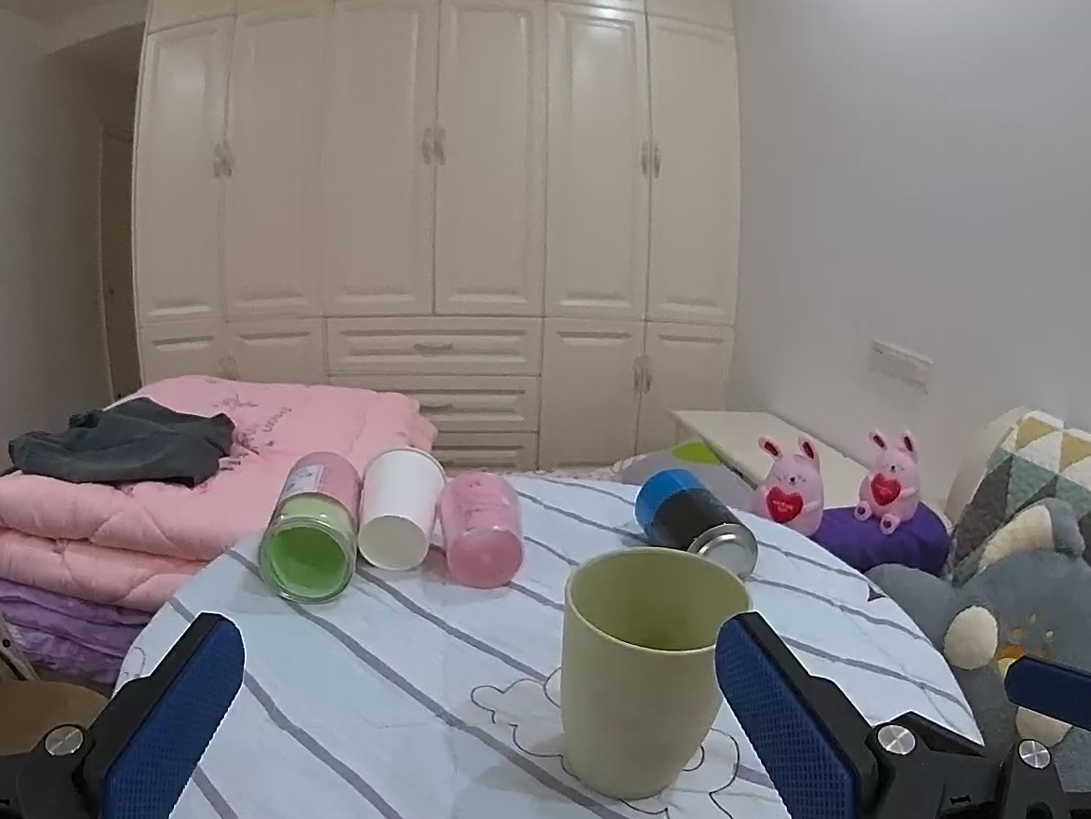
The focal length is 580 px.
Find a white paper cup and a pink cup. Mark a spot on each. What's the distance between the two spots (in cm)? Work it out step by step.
White paper cup: pixel (403, 480), depth ≈ 44.3 cm
Pink cup: pixel (480, 505), depth ≈ 40.7 cm
Offset across the image ≈ 6.2 cm
Depth offset = 44.3 - 40.7 = 3.6 cm
Total distance = √(offset across the image² + depth offset²) = √(6.2² + 3.6²) = 7.2 cm
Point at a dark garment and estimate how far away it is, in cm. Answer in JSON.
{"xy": [128, 442], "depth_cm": 97.9}
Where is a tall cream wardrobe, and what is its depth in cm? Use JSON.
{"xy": [439, 148], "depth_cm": 182.9}
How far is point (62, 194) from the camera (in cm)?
244.9
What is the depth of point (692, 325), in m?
2.076
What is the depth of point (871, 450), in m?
1.307
